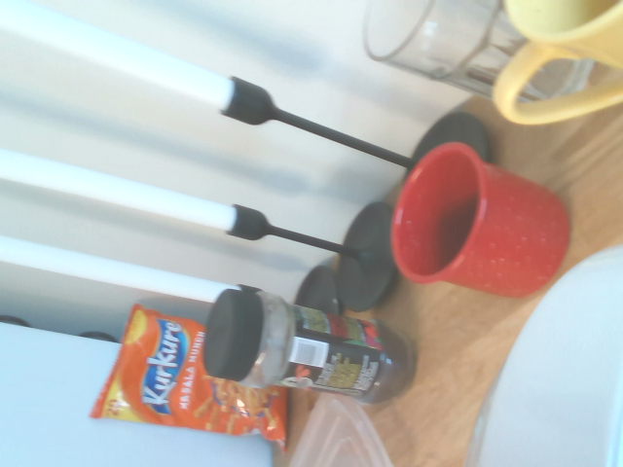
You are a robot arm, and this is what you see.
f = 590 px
### Check whether the distance from the camera to the jar @ column 311, row 351 exceeds 200 millimetres.
yes

### Check whether the distance from the camera to the surface at column 411, row 428 exceeds 750 millimetres.
no

### Check whether the distance from the camera to the surface at column 109, row 359 exceeds 430 millimetres.
yes

### Check whether the distance from the camera to the surface at column 213, row 161 exceeds 1300 millimetres.
no

### Check whether the distance from the camera to the surface at column 422, row 197 exceeds 300 millimetres.
yes

### Check whether the distance from the camera to the red cup @ column 477, row 224 exceeds 130 millimetres.
yes

### I'd like the distance from the camera to the surface at column 242, row 186. (Unit: mm)
547

